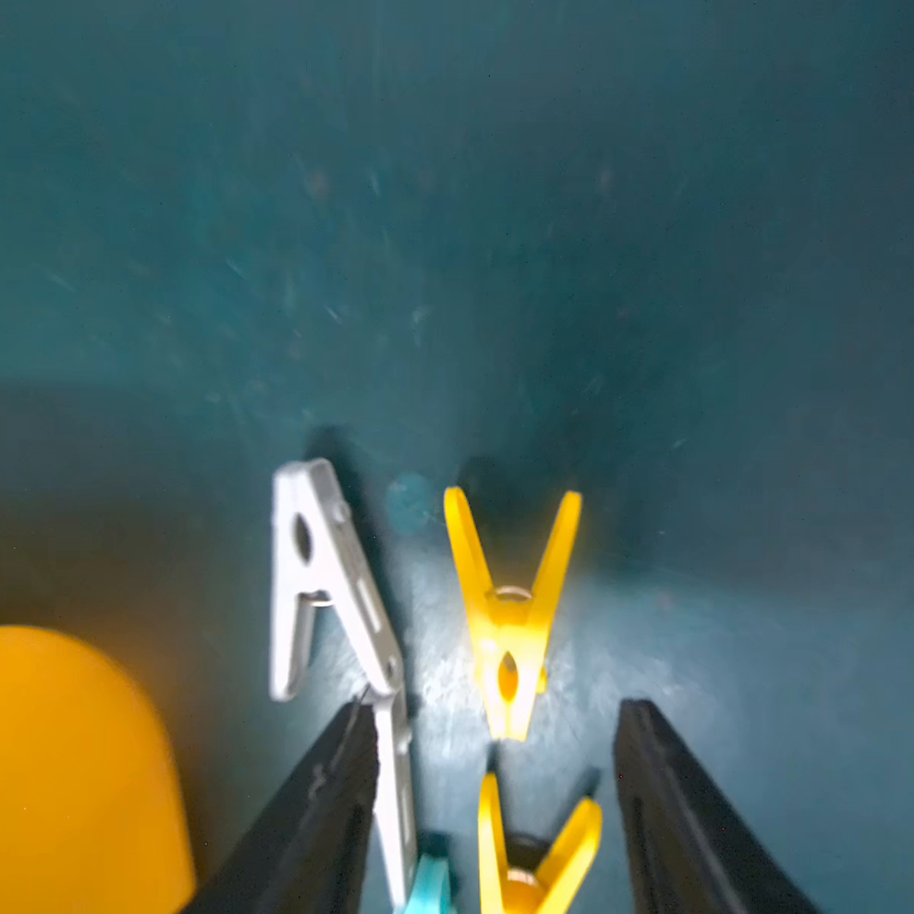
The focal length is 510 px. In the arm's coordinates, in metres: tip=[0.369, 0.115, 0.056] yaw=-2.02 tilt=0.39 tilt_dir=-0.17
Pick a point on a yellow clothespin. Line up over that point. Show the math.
Yellow clothespin: pixel (507, 614)
Where the gripper would land: (505, 675)
Offset right in the image ≈ 0.001 m
Offset up in the image ≈ 0.013 m
Image right, in the arm's axes = (cos(yaw), sin(yaw)) = (cos(-2.02), sin(-2.02)) = (-0.434, -0.901)
Image up, in the arm's axes = (-sin(yaw), cos(yaw)) = (0.901, -0.434)
Move = offset right · image right + offset up · image up = 0.001 · (-0.434, -0.901) + 0.013 · (0.901, -0.434) = (0.011, -0.007) m
Target = tip + move = (0.369, 0.115) + (0.011, -0.007) = (0.380, 0.108) m
Length of the move = √(0.011² + (-0.007)²) = 0.013 m
Lined up before moving (within 0.02 m)? 0.013 < 0.02, so yes
